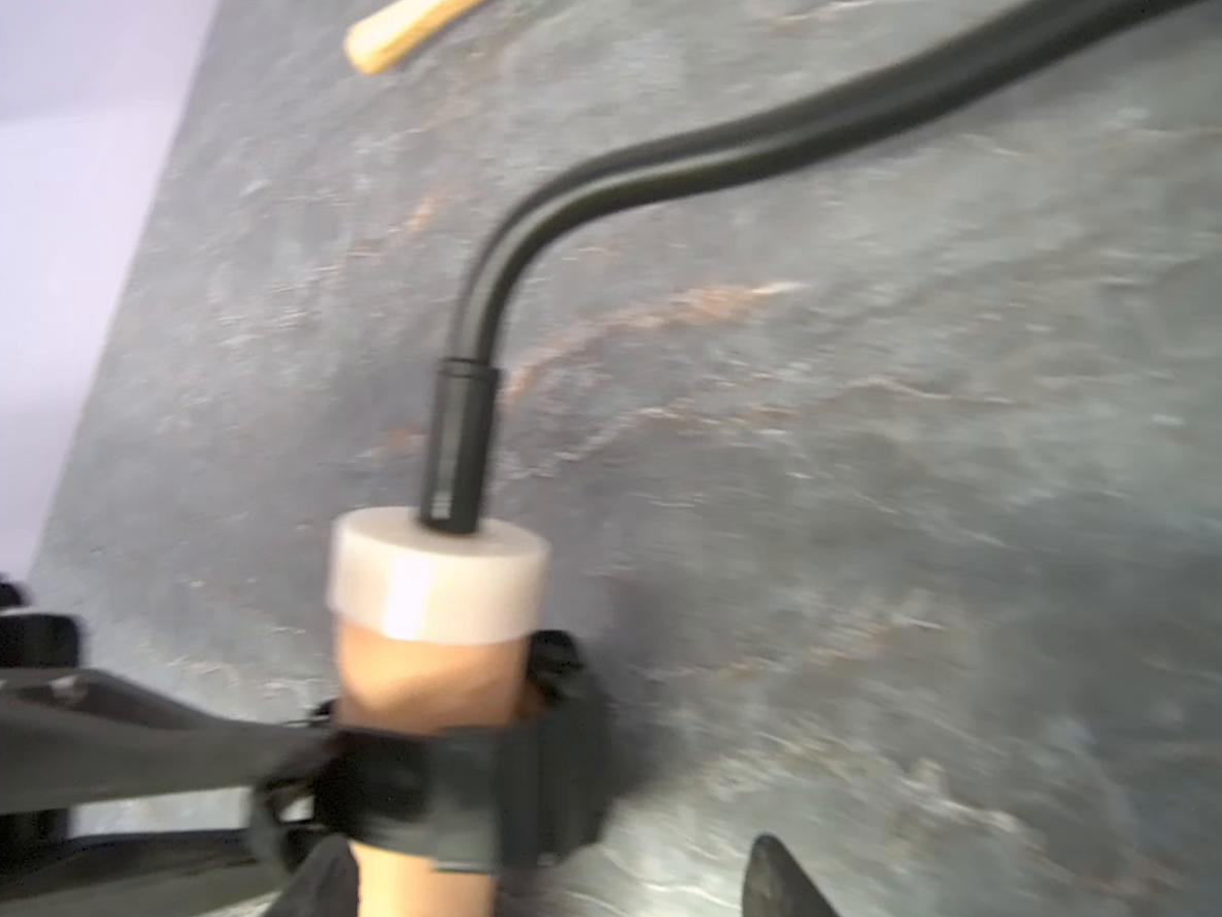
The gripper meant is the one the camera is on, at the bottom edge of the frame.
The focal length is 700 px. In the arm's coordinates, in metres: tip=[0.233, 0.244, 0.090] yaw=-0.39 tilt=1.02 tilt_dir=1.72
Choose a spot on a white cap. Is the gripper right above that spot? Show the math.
White cap: at (423, 584)
Going straight down, the gripper lands at: (779, 842)
Gap right in the picture ≈ -0.037 m
Gap up in the picture ≈ 0.045 m
Picture right, in the arm's axes = (cos(yaw), sin(yaw)) = (cos(-0.39), sin(-0.39)) = (0.925, -0.380)
Picture up, in the arm's axes = (-sin(yaw), cos(yaw)) = (0.380, 0.925)
Move = gap right · picture right + gap up · picture up = -0.037 · (0.925, -0.380) + 0.045 · (0.380, 0.925) = (-0.017, 0.056) m
Target = tip + move = (0.233, 0.244) + (-0.017, 0.056) = (0.216, 0.300) m
Distance to move = √((-0.017)² + 0.056²) = 0.059 m
Lined up (within 0.02 m)? 0.059 ≥ 0.02, so no
